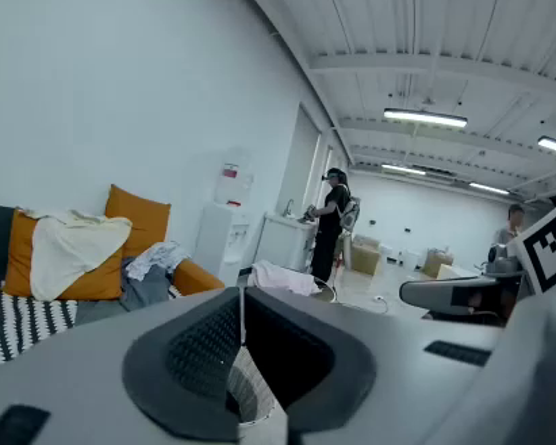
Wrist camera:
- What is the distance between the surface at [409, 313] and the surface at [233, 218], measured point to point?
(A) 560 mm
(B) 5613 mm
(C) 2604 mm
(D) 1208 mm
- (C)
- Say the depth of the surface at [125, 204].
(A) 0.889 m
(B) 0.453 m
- (A)
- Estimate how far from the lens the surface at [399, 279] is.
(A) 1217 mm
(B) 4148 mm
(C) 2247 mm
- (B)
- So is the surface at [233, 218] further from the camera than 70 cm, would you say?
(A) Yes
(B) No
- (A)
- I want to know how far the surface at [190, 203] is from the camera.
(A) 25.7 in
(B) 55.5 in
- (B)
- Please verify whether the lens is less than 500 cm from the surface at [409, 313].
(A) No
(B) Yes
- (B)
